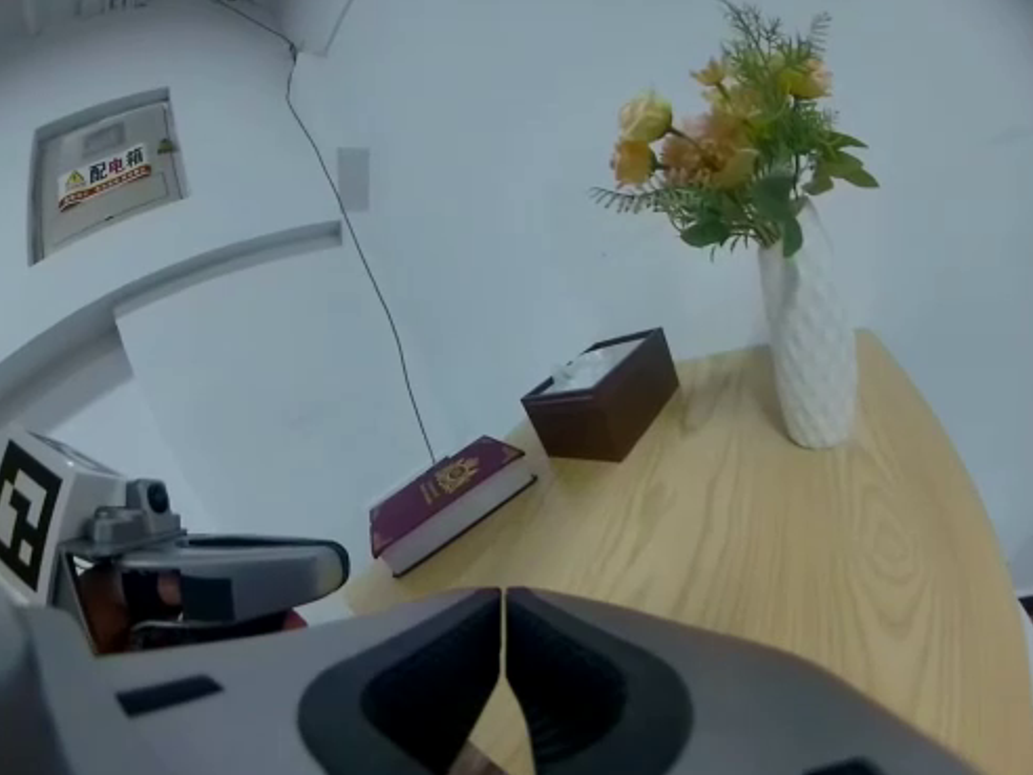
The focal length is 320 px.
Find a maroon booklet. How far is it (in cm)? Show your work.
Location: (460, 488)
Edges: (373, 550), (519, 451)
Size in pixels = √((519 − 373)² + (550 − 451)²) = 176 px
Actual size ≈ 21.6 cm
Depth = focal length × actual size / size in pixels = 320 × 21.6 / 176 = 39.3 cm
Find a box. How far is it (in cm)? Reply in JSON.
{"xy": [601, 421], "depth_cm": 33.8}
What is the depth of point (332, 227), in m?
0.802
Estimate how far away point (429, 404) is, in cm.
98.8
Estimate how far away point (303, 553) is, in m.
0.132
